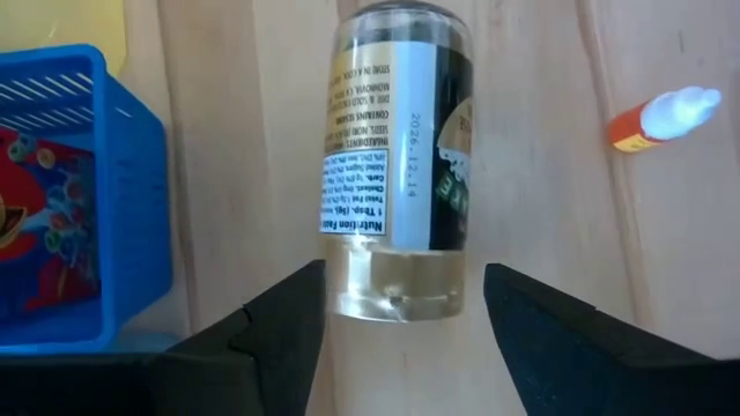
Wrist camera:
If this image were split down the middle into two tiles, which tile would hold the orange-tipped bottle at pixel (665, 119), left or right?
right
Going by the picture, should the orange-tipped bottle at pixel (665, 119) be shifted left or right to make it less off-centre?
left
